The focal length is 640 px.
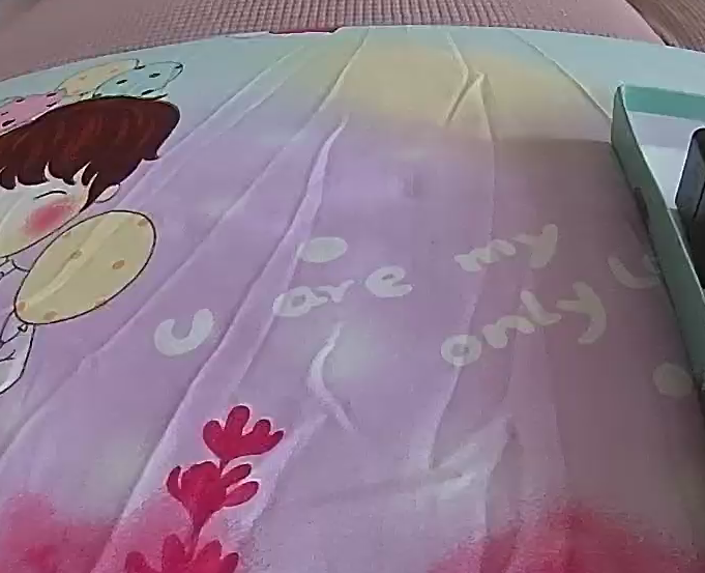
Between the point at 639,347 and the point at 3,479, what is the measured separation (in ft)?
0.692

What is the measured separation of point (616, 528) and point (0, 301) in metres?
0.248

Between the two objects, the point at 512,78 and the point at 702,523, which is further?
the point at 512,78

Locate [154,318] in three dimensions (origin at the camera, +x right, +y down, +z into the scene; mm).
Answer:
(-71, 10, 222)

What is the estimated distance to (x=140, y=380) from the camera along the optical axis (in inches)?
7.86

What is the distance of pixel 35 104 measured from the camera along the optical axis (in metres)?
0.385

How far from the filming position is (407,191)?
264mm

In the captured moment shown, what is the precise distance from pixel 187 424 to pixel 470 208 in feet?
0.456

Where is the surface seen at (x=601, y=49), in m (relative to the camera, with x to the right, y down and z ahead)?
(0.160, -0.164, 0.378)

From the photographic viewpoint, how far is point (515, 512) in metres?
0.155

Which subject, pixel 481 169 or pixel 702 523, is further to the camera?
pixel 481 169

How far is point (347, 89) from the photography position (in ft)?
1.107

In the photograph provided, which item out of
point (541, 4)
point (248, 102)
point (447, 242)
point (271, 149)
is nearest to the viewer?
point (447, 242)

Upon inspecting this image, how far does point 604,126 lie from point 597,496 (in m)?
0.206

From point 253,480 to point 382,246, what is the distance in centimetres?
10.6

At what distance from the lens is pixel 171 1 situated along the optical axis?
1.809 feet

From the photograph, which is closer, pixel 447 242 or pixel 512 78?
pixel 447 242

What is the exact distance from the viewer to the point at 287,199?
0.265 m

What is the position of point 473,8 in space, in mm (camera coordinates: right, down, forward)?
(95, -229, 475)

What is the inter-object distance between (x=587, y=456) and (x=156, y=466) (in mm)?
124

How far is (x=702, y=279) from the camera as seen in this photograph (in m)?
0.212

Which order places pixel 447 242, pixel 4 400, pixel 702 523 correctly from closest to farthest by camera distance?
pixel 702 523 < pixel 4 400 < pixel 447 242

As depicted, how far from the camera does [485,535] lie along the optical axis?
0.151 metres
